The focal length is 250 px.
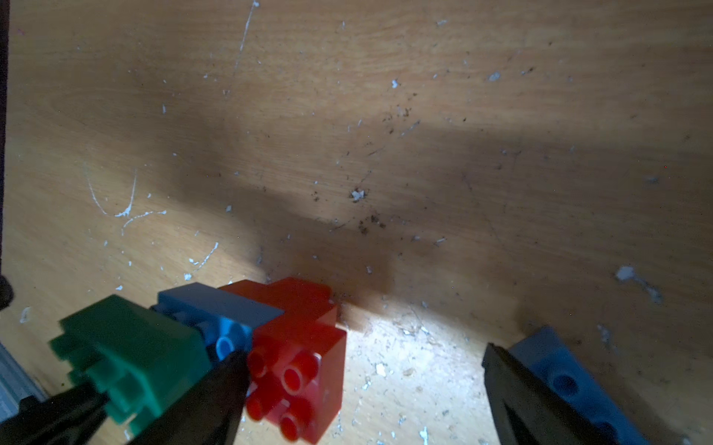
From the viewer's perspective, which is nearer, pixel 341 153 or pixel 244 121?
pixel 341 153

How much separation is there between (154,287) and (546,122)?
0.961 ft

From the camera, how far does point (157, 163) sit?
20.7 cm

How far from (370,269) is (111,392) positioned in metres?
0.105

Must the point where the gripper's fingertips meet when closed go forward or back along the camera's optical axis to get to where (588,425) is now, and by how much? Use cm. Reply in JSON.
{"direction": "back", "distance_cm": 3.4}

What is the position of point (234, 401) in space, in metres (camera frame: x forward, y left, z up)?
(0.089, 0.045, -0.060)

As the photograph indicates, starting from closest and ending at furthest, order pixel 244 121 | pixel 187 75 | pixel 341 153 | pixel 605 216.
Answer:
pixel 605 216 < pixel 341 153 < pixel 244 121 < pixel 187 75

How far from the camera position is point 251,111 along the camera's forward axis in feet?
0.542

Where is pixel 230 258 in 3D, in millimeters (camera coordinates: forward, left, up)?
(177, 92, -25)

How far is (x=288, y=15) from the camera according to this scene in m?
0.151

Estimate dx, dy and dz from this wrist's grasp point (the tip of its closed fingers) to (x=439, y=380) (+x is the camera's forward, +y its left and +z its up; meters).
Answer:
(0.028, -0.039, -0.023)

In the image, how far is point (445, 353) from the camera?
0.121m

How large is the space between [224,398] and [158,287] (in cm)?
18.2

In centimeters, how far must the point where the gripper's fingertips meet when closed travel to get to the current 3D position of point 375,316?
4.1

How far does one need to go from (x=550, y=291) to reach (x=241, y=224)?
17.6cm

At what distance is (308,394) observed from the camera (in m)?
0.084

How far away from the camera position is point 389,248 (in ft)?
0.429

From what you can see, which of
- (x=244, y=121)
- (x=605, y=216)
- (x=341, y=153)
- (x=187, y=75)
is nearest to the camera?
(x=605, y=216)

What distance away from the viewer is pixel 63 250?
0.281 m

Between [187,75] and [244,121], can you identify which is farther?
[187,75]

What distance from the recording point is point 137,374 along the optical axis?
7.7 centimetres

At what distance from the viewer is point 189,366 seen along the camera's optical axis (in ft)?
0.292

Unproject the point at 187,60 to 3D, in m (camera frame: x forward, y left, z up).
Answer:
(0.189, 0.131, 0.114)

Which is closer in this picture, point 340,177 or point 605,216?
point 605,216

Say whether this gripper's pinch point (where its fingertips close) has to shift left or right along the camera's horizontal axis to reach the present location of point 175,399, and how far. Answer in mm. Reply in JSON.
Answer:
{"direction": "left", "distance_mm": 63}

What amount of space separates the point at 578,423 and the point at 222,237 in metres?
0.196
